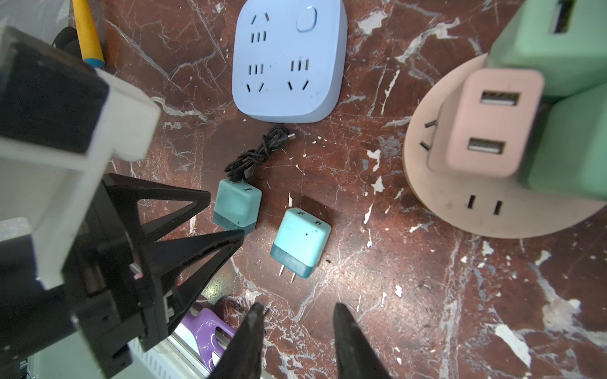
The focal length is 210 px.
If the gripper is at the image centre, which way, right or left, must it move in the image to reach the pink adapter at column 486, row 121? right
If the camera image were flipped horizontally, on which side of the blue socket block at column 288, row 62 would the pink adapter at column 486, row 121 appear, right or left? left
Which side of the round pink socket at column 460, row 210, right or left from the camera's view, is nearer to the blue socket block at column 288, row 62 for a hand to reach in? left
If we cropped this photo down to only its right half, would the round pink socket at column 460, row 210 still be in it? yes
